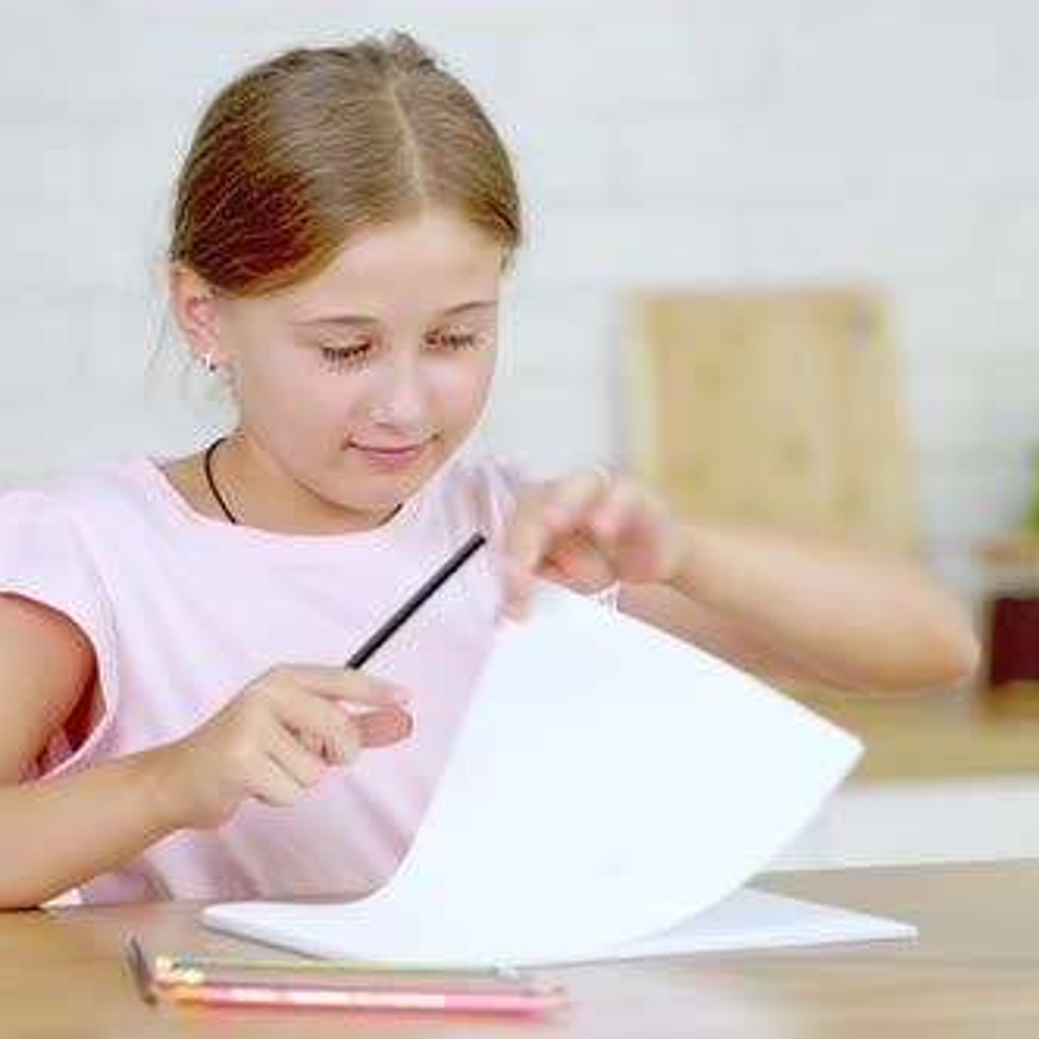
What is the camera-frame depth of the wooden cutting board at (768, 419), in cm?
409.0
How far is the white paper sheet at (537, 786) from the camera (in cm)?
210.8
